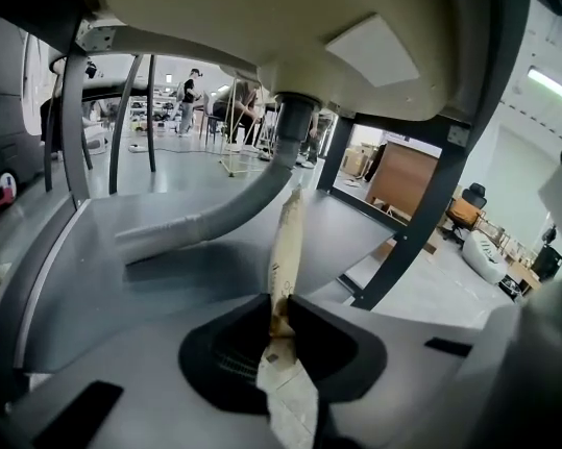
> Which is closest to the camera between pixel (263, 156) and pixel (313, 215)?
Pixel (313, 215).
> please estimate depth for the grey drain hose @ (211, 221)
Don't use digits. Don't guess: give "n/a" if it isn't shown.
Sixteen centimetres.
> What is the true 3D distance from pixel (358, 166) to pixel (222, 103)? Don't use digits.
Two hundred seventy-three centimetres.
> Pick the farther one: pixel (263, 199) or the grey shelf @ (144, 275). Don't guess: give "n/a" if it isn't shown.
Pixel (263, 199).
